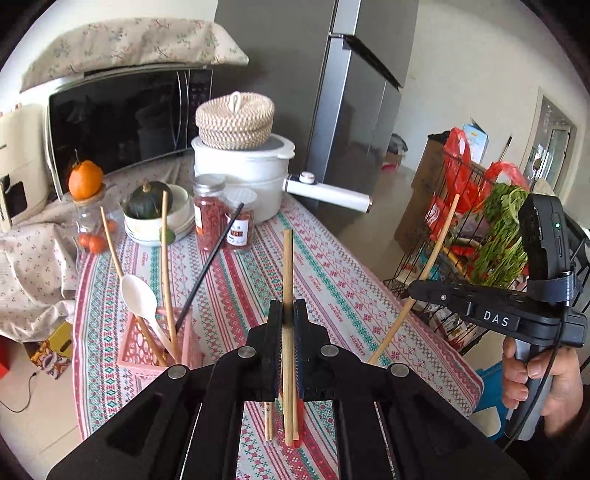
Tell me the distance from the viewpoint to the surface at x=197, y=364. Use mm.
Close to 239 mm.
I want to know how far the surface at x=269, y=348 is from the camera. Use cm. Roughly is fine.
Somewhere near 8 cm.
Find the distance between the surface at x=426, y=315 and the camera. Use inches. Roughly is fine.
Maybe 17 in.
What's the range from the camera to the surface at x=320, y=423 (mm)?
Roughly 224 mm.
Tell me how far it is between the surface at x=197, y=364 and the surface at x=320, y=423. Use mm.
About 173 mm, straight-line.
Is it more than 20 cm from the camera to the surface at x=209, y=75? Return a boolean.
True
